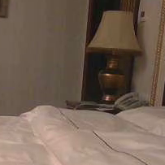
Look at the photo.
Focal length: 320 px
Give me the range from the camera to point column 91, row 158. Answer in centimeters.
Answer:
It's about 87.7 cm away.
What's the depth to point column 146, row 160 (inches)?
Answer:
Roughly 33.4 in.
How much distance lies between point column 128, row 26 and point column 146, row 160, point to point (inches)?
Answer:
About 74.1 in apart.
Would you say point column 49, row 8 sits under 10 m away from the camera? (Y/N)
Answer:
Y.
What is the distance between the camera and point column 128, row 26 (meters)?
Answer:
Roughly 2.613 m from the viewpoint.
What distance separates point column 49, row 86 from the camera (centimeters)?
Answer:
Roughly 393.2 cm from the viewpoint.
